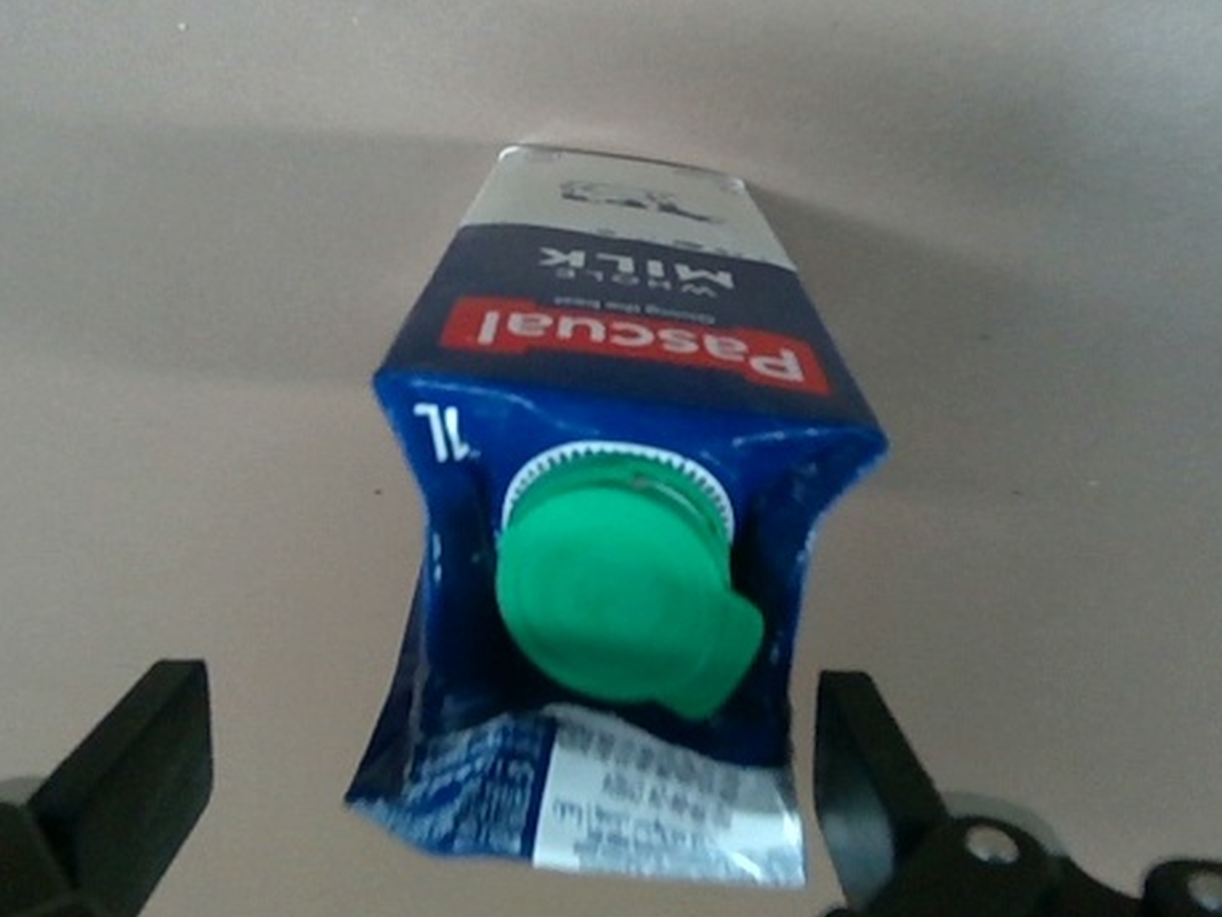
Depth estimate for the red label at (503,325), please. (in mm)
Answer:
Its depth is about 161 millimetres.
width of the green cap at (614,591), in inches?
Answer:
Around 1.3 inches, I'd say.
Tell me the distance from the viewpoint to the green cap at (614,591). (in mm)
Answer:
Around 132 millimetres.
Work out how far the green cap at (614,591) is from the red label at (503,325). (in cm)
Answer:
About 4.8 centimetres.
